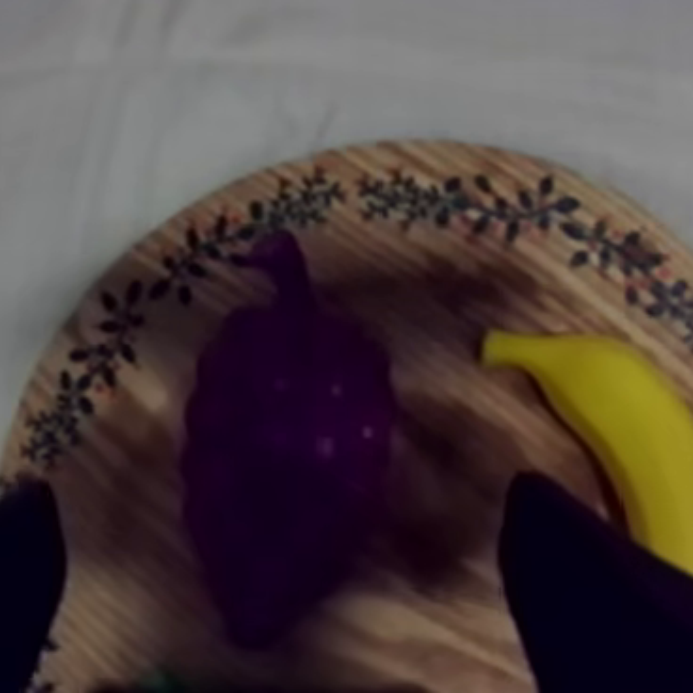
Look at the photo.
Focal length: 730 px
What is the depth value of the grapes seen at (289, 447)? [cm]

20.5 centimeters.

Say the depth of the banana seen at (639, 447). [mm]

212 millimeters.

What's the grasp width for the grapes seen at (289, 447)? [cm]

6.2 centimeters.

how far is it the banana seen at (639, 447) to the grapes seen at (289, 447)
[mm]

110 millimeters.

